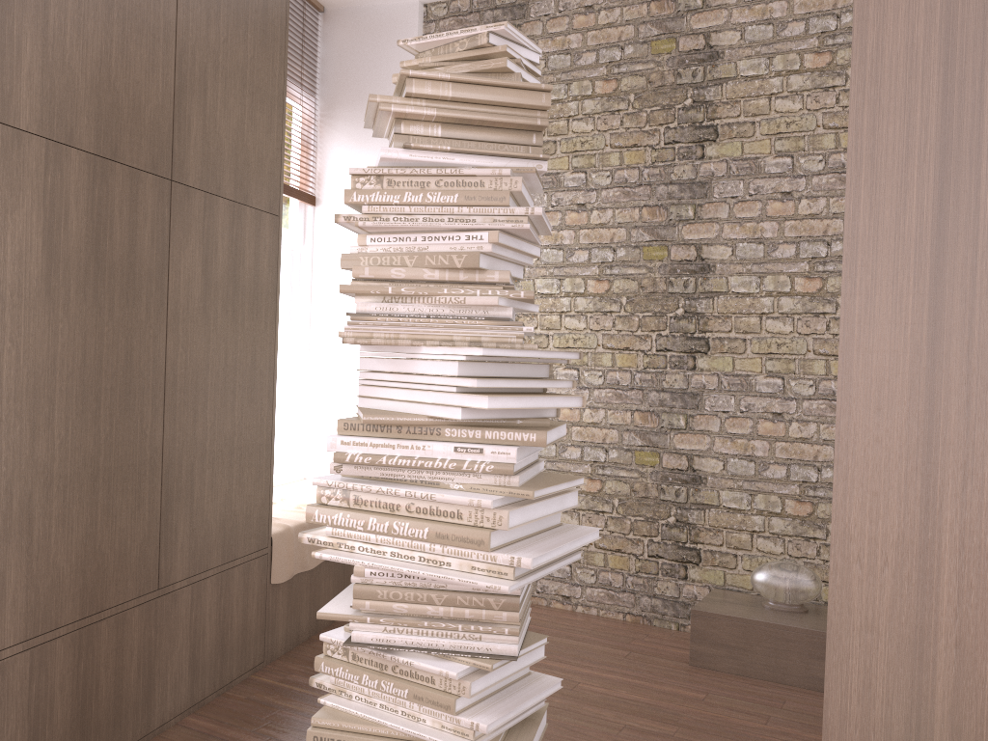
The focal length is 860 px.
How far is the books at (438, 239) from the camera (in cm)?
218.1
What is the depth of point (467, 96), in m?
2.155
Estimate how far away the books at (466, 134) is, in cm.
220.3
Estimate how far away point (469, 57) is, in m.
2.170
